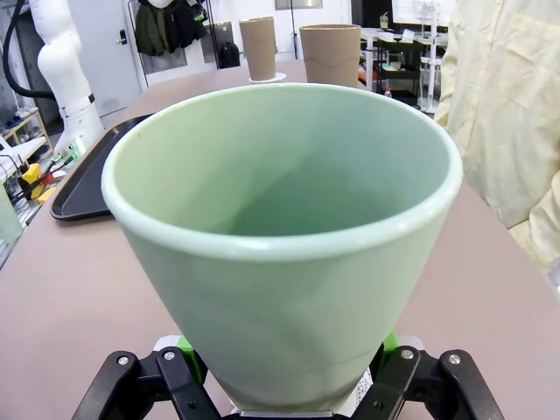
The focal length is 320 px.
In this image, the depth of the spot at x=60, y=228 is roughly 347 millimetres.
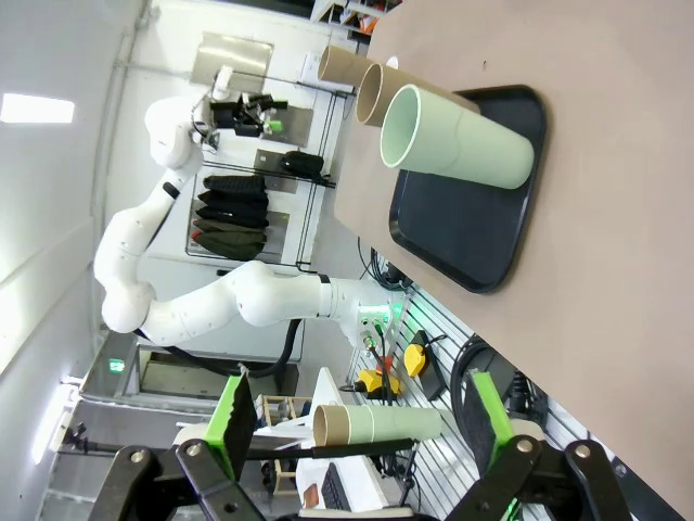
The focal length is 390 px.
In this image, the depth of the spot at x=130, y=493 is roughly 81 millimetres.
